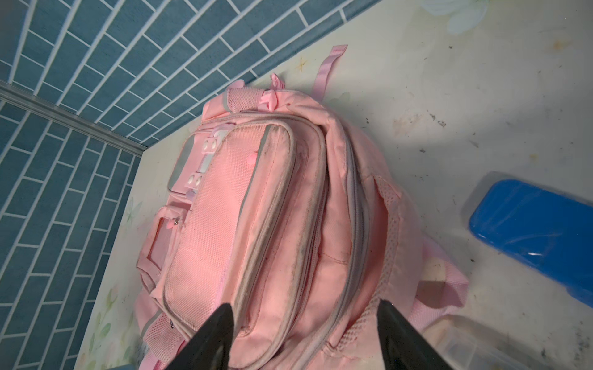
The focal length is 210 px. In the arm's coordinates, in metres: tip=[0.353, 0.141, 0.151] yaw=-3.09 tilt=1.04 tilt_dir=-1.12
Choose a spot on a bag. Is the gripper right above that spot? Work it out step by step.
Bag: at (285, 233)
Where the gripper would land: (347, 308)
Error right in the picture ≈ -0.042 m
Error up in the picture ≈ 0.051 m
Picture right, in the arm's axes = (cos(yaw), sin(yaw)) = (cos(-3.09), sin(-3.09)) = (-0.999, -0.052)
Picture up, in the arm's axes = (-sin(yaw), cos(yaw)) = (0.052, -0.999)
Move = error right × picture right + error up × picture up = -0.042 × (-0.999, -0.052) + 0.051 × (0.052, -0.999) = (0.045, -0.049) m
Goal = tip + move = (0.353, 0.141) + (0.045, -0.049) = (0.398, 0.092) m
Length of the move = √(0.045² + (-0.049)²) = 0.067 m
Lined up (within 0.02 m)? 0.067 ≥ 0.02, so no
